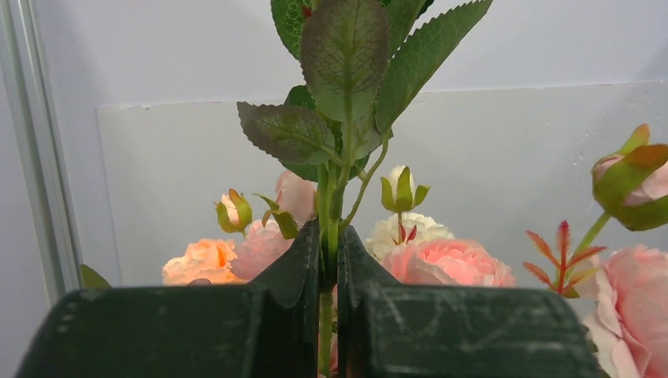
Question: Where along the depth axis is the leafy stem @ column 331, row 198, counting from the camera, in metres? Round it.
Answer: 0.12 metres

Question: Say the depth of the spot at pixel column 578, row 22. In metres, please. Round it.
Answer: 0.53 metres

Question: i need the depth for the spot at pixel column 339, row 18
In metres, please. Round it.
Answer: 0.08 metres

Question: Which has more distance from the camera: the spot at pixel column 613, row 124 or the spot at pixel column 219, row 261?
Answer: the spot at pixel column 613, row 124

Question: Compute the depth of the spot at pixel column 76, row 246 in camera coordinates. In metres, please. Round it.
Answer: 0.44 metres

